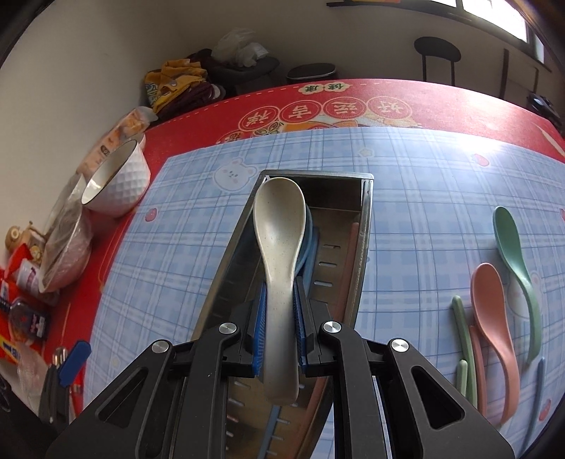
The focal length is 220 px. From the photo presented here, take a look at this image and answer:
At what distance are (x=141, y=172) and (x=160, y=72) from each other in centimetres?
70.1

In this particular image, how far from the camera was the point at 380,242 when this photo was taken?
0.17 m

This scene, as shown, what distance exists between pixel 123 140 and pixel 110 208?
0.37 meters

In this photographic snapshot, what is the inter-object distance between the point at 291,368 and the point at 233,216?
6.69 inches

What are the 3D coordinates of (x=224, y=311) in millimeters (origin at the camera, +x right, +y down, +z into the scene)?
(-39, 56, 147)

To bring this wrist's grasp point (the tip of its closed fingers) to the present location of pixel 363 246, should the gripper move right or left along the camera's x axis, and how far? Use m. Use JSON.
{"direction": "right", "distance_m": 0.052}

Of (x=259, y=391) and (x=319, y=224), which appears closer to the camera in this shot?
(x=259, y=391)

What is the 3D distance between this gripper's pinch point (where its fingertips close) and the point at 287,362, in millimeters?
46

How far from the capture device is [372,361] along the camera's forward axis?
63 mm

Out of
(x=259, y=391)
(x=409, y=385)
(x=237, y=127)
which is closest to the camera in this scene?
(x=409, y=385)

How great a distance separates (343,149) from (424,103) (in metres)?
0.20

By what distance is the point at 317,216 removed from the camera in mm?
195

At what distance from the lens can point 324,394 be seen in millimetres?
89

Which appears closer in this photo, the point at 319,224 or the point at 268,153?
the point at 319,224

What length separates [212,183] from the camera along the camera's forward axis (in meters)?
0.27

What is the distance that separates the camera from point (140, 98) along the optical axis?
624mm

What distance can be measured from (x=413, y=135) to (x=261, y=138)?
21.2 centimetres

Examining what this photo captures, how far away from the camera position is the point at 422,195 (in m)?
0.18

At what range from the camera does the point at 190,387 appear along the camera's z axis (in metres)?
0.05

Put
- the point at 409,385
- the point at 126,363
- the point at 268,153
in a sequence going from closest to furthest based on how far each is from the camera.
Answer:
the point at 409,385
the point at 126,363
the point at 268,153

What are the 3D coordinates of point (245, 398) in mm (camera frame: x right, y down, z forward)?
(-25, 123, 130)

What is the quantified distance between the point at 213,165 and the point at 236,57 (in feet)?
2.52

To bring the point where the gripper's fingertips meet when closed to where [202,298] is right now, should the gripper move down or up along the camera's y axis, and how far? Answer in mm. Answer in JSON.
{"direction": "down", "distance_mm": 22}

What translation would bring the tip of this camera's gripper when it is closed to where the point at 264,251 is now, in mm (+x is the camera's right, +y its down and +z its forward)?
(-10, -26, 3)

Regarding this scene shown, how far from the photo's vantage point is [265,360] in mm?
91

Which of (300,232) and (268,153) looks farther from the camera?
(268,153)

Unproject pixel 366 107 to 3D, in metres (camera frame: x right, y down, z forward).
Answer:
(0.135, -0.196, 0.276)
